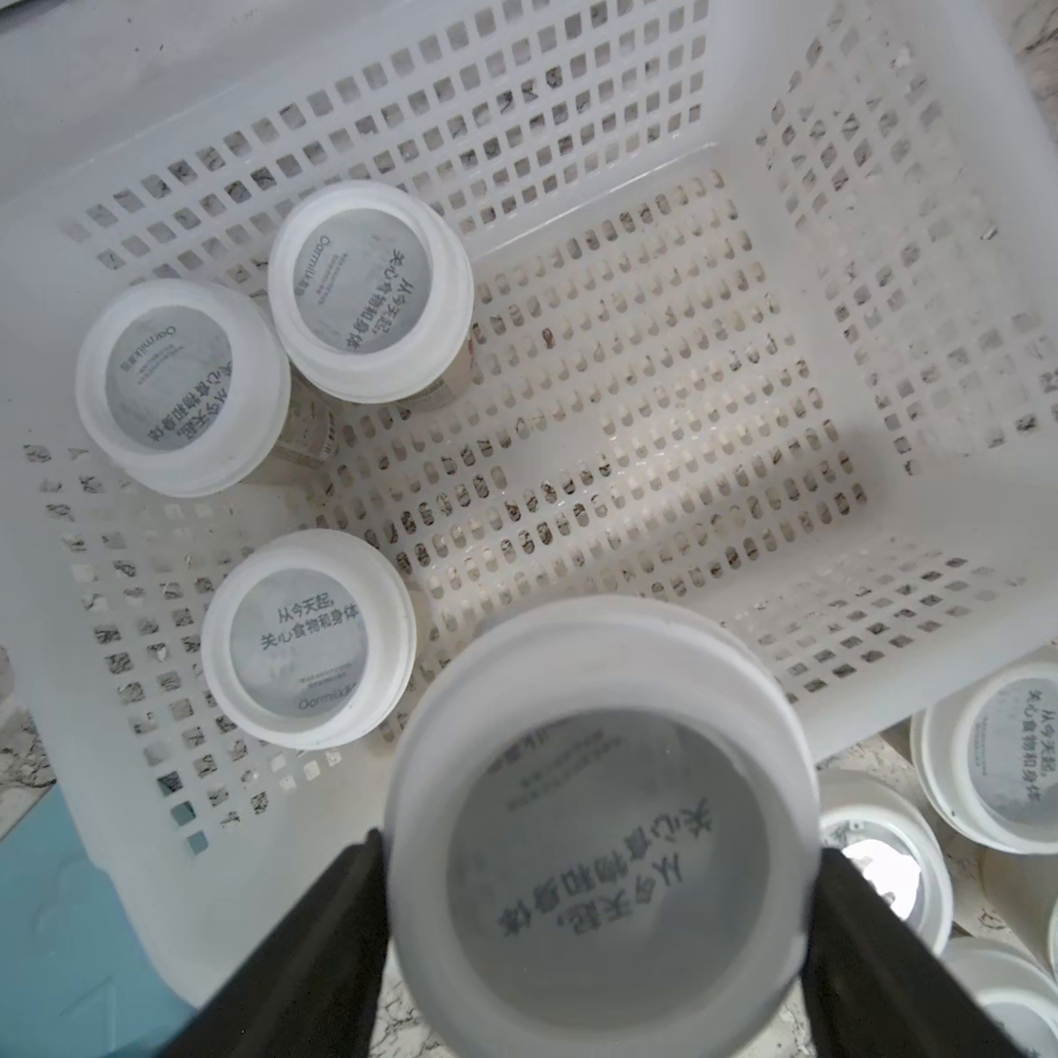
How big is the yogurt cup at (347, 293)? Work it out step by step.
Real size: about 7.0 cm
Edges: (269, 293), (472, 295)
Size in pixels = sqrt((472 - 269)^2 + (295 - 293)^2) = 203 px
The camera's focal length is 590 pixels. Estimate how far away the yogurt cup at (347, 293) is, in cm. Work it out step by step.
Distance = focal length * real size / size in pixels = 590 * 7.0 / 203 = 20.3 cm
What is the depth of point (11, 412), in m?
0.20
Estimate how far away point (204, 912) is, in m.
0.19
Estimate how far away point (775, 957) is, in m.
0.08
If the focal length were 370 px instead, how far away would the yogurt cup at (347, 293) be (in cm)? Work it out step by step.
Distance = focal length * real size / size in pixels = 370 * 7.0 / 203 = 12.8 cm
